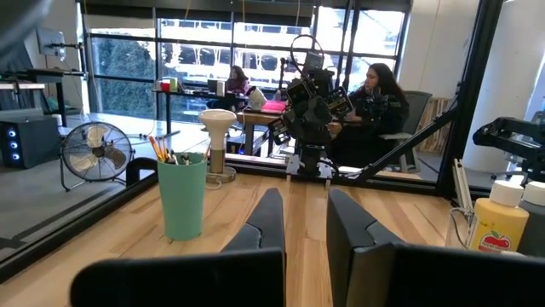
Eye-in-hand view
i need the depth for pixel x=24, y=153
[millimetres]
2824 mm.
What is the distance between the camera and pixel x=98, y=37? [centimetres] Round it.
442 cm.
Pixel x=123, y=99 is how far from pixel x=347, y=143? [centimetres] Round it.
405 cm.
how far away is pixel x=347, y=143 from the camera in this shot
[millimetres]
2096 mm.
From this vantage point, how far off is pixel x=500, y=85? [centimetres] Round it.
353 cm.
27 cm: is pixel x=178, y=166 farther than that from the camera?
Yep.
